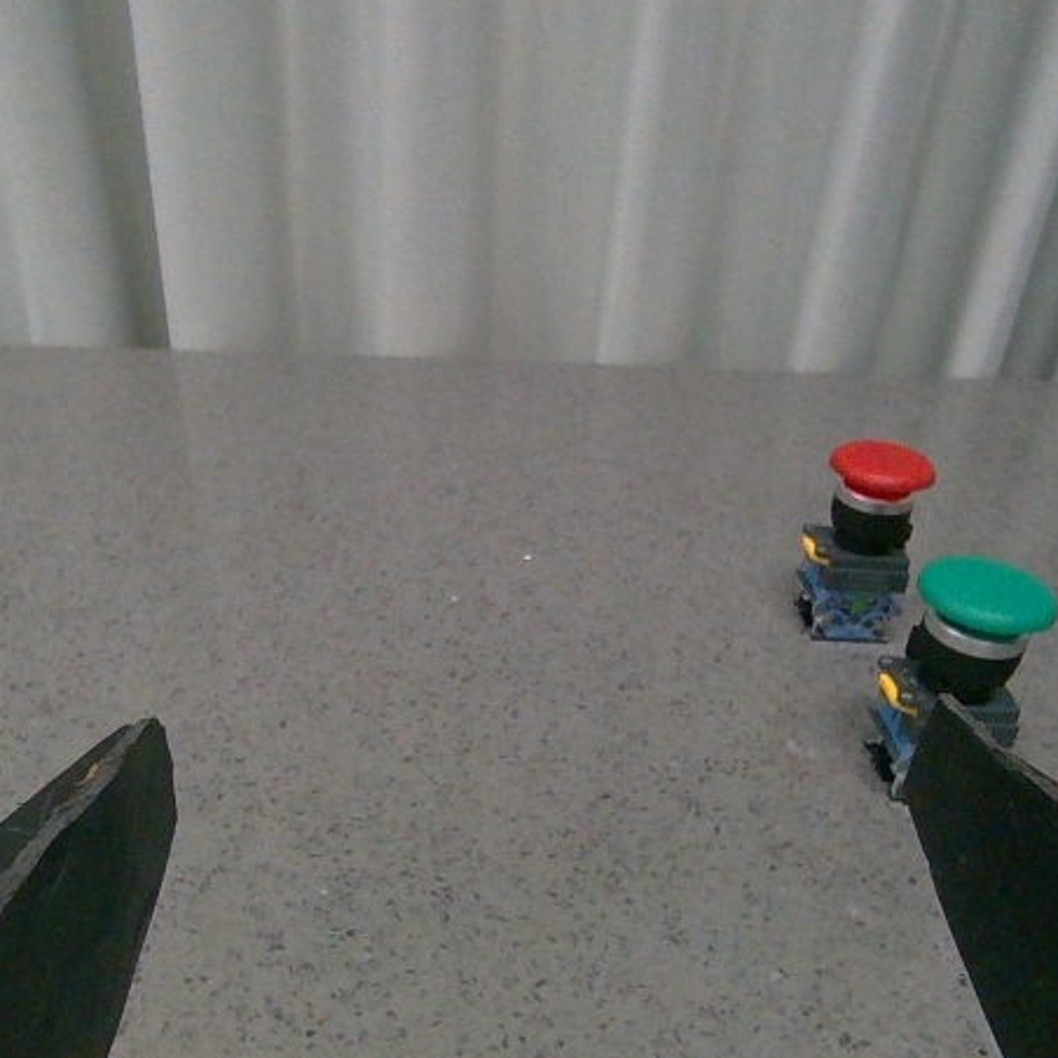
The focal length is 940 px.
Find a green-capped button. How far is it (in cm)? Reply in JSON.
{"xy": [986, 595], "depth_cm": 27.5}
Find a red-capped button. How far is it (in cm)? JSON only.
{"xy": [888, 471], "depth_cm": 34.7}
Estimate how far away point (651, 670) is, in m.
0.363
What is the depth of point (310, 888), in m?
0.271
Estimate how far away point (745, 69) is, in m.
0.602
